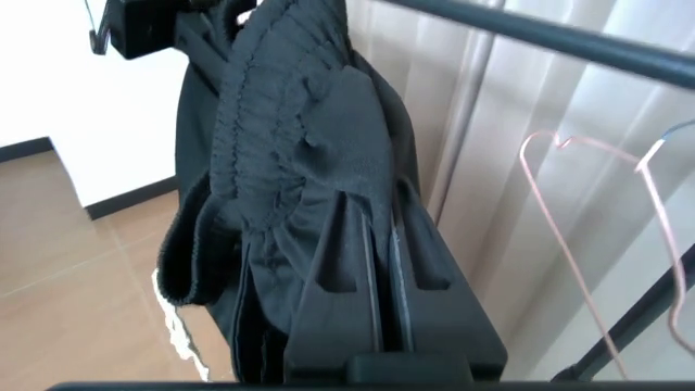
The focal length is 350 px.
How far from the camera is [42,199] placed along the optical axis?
177.2 cm

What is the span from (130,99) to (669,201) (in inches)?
72.93

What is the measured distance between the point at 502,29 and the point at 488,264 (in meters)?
0.80

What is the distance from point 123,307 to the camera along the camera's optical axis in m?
1.35

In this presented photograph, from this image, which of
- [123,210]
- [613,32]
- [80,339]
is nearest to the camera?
[613,32]

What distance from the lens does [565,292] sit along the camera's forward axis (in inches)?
34.86

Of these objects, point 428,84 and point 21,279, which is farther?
point 21,279

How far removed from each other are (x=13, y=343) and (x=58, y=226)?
630mm

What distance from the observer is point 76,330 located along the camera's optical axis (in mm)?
1255

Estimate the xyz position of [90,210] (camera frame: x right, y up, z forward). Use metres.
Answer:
(-1.252, -0.067, 1.668)

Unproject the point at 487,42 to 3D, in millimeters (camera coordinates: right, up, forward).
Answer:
(316, 346, 776)

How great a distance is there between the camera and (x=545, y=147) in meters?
0.78

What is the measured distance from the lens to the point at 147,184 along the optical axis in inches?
69.92

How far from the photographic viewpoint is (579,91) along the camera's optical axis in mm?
686

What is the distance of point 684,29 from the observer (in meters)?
0.49

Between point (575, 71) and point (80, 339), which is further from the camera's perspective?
point (80, 339)

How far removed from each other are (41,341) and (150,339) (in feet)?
1.20

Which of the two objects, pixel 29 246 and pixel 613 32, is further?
pixel 29 246

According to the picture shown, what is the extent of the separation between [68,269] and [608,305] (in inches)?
75.52

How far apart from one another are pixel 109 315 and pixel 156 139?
82.7 centimetres

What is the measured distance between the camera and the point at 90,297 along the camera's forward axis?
1366 millimetres

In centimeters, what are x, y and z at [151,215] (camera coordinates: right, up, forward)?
(-101.1, -9.9, 177.8)

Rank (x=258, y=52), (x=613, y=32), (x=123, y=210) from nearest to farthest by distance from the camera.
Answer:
(x=258, y=52)
(x=613, y=32)
(x=123, y=210)
